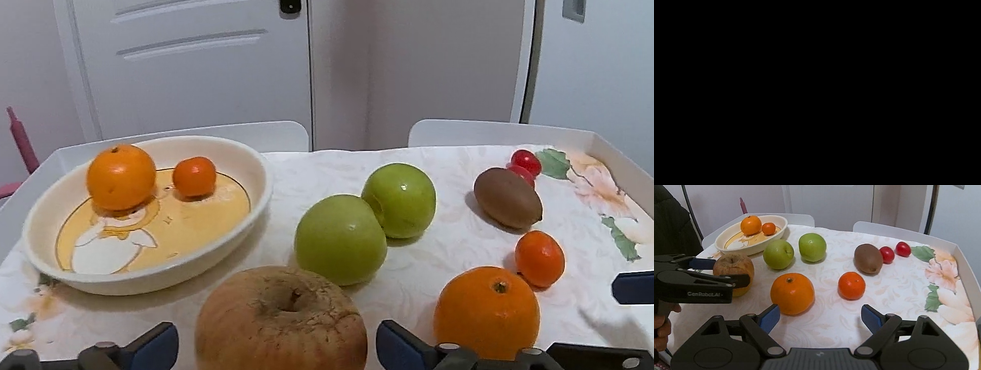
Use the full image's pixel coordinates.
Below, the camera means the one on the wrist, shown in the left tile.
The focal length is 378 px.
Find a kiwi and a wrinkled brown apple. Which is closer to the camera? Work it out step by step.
Kiwi: at (507, 198), depth ≈ 25.5 cm
Wrinkled brown apple: at (281, 350), depth ≈ 12.0 cm
Depths: 12.0 < 25.5
Closer: wrinkled brown apple
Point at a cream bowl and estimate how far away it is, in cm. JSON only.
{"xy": [232, 240], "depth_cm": 22.7}
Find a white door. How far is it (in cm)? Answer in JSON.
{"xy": [192, 6], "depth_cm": 99.2}
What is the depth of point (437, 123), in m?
0.351
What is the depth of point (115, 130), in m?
1.235
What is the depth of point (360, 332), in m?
0.134
